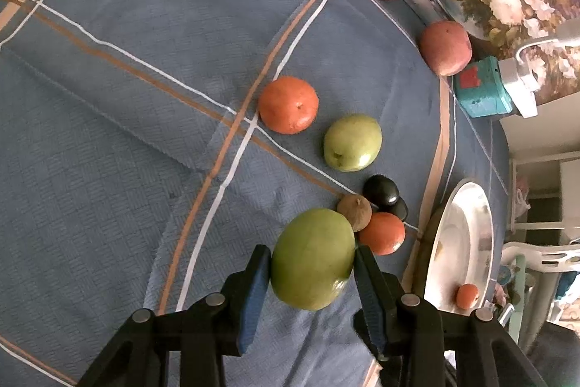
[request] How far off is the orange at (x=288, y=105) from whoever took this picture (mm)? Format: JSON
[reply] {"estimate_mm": 140}
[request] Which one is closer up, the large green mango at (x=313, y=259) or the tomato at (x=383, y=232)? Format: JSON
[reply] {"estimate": "large green mango"}
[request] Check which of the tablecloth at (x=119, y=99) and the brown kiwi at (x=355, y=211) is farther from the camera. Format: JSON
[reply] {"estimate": "brown kiwi"}
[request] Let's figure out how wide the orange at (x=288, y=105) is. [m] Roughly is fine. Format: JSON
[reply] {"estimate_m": 0.04}
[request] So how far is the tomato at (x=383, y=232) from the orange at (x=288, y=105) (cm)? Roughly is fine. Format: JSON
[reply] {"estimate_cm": 11}
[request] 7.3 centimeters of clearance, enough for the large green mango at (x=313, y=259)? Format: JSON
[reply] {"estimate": true}
